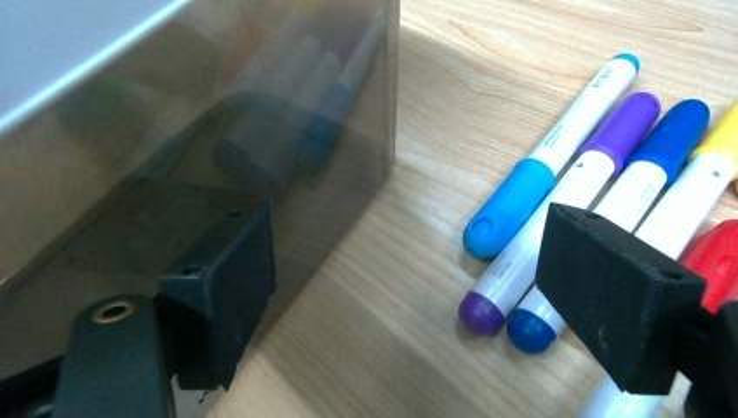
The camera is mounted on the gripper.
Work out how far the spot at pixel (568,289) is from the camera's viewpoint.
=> It's about 85 mm away.
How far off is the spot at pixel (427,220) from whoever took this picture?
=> Close to 165 mm.
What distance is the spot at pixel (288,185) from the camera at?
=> The depth is 102 mm.
